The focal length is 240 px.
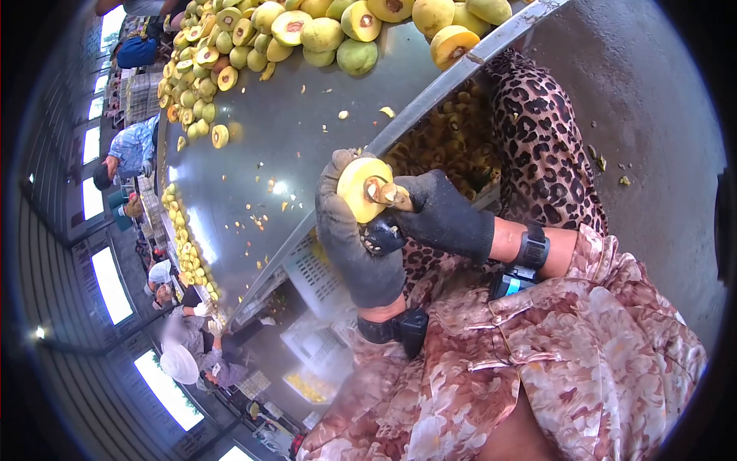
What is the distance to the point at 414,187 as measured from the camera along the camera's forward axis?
23.4 cm

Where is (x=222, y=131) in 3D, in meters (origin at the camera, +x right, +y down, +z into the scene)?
(-0.379, -0.240, 0.465)

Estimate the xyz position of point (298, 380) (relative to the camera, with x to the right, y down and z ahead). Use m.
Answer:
(-0.553, 1.112, 1.395)

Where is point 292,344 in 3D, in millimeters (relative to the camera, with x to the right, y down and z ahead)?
(-443, 634, 1115)

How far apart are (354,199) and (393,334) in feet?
0.595

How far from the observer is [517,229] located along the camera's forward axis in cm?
22.3

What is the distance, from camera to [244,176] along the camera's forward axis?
531mm

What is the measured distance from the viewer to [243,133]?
1.569ft

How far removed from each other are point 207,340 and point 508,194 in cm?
184.2

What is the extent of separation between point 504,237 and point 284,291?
56.07 inches

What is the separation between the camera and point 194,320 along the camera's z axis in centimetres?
126.0

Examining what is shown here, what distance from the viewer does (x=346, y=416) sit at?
0.539ft

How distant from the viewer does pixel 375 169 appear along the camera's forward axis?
0.227 metres

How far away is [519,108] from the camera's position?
210 mm

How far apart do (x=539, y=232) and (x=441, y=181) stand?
0.408 ft

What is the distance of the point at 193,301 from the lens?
1193 millimetres

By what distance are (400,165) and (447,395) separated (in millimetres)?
511

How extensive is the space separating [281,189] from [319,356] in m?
1.041
